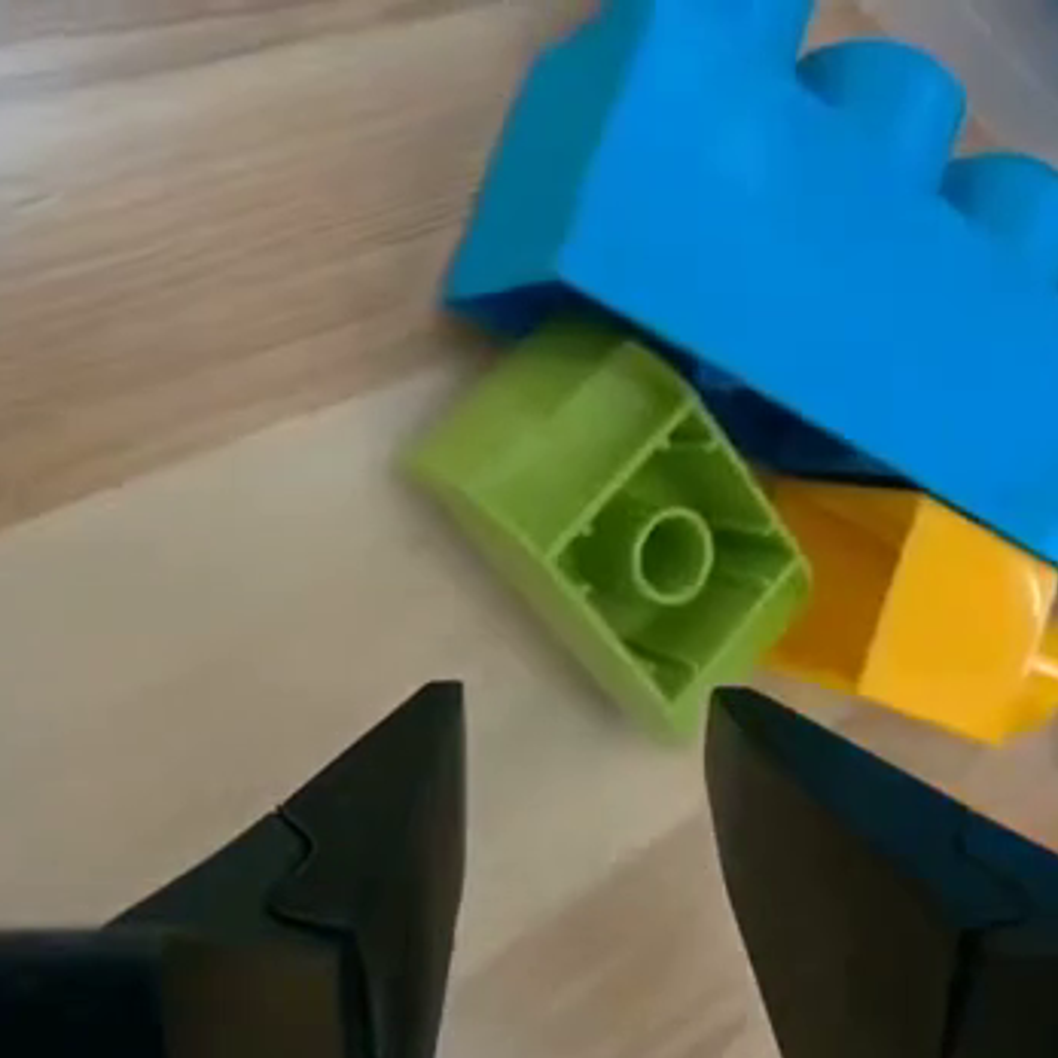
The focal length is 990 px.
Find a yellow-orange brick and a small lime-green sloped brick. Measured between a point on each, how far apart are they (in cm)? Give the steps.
Yellow-orange brick: at (931, 626), depth: about 14.9 cm
Small lime-green sloped brick: at (626, 553), depth: about 13.1 cm
Offset in the image plane: about 5.0 cm
Depth offset = 14.9 - 13.1 = 1.8 cm
Straight-line distance = sqrt(offset in the image plane^2 + depth offset^2) = sqrt(5.0^2 + 1.8^2) = 5.3 cm
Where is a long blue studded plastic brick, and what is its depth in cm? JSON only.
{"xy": [839, 272], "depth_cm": 13.2}
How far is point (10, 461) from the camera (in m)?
0.116
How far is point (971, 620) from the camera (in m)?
0.152
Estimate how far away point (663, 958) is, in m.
0.176
